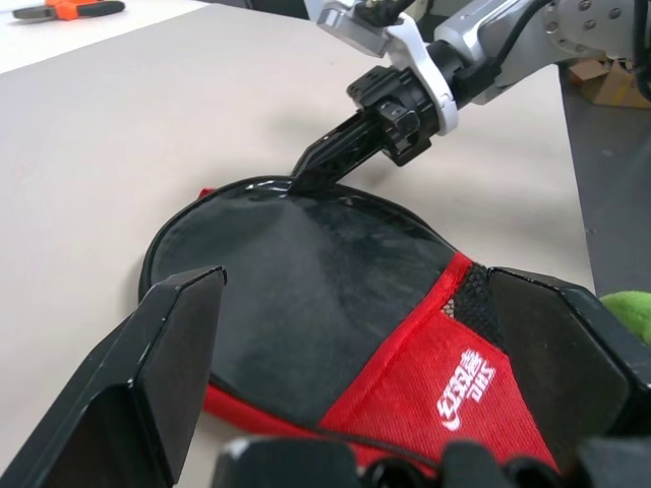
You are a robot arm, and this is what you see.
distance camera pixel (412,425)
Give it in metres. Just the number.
0.178
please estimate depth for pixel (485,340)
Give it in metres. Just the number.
0.211
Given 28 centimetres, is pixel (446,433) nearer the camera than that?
Yes.
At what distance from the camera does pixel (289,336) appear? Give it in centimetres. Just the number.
21.2
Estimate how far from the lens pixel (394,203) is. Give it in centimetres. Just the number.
28.9
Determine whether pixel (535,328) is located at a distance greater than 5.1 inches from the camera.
No.
